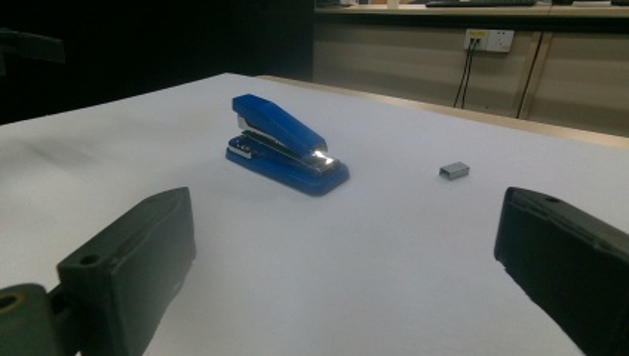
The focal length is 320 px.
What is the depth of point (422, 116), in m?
0.43
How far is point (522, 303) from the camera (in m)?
0.17
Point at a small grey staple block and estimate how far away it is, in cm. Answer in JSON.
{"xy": [453, 171], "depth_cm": 28.4}
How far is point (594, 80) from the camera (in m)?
1.16
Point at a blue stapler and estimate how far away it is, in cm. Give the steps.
Pixel: (278, 149)
Edge pixels: (272, 179), (298, 120)
Apparent size = √((298 − 272)² + (179 − 120)²) = 64 px
Actual size ≈ 5.8 cm
Distance from the camera = focal length × actual size ÷ apparent size = 320 × 5.8 ÷ 64 = 29.0 cm
